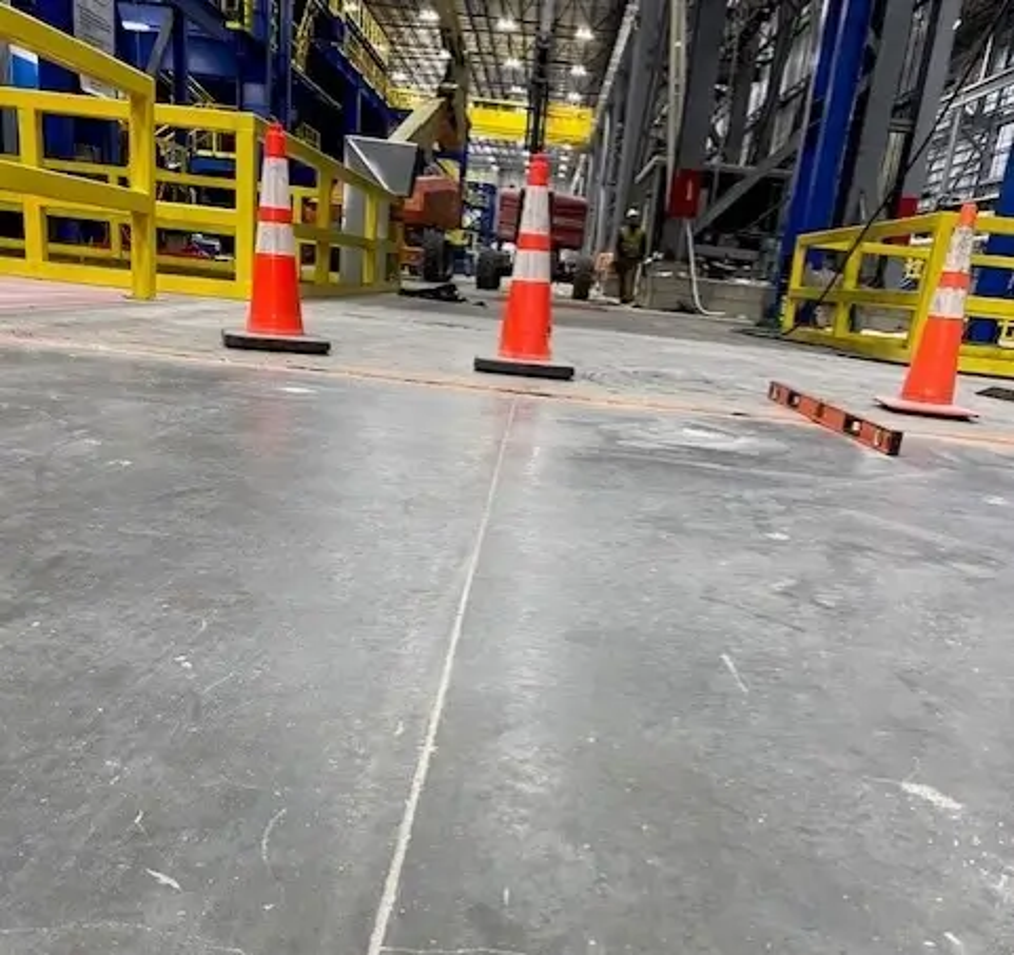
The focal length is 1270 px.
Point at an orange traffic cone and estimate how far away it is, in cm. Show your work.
Location: (275, 266)
Edges: (275, 123), (275, 351)
Apparent size = 351 − 123 = 228 px
Actual size ≈ 80.8 cm
Depth = focal length × actual size / apparent size = 1270 × 80.8 / 228 = 450.1 cm
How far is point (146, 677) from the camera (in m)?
2.79
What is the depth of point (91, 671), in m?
2.79
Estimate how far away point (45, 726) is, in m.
2.72
